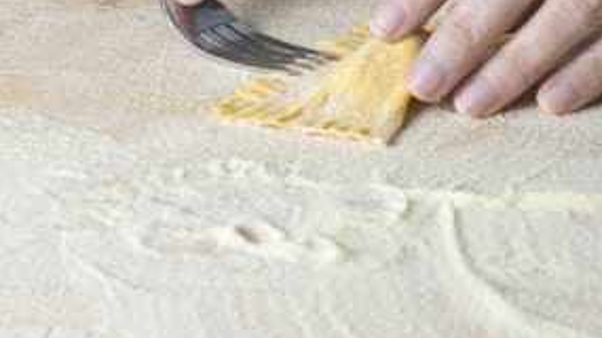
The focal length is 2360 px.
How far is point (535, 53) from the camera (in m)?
0.790
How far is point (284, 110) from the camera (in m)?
0.779
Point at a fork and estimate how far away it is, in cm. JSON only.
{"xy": [220, 24], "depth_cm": 83.6}
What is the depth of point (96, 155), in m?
0.761
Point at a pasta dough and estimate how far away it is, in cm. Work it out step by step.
Pixel: (336, 91)
Edge pixels: (218, 115), (406, 74)
Size in the image = sqrt((406 - 218)^2 + (115 - 74)^2) = 192 px
Actual size ≈ 6.4 cm
Distance = focal length * actual size / size in the image = 2360 * 6.4 / 192 = 78.7 cm
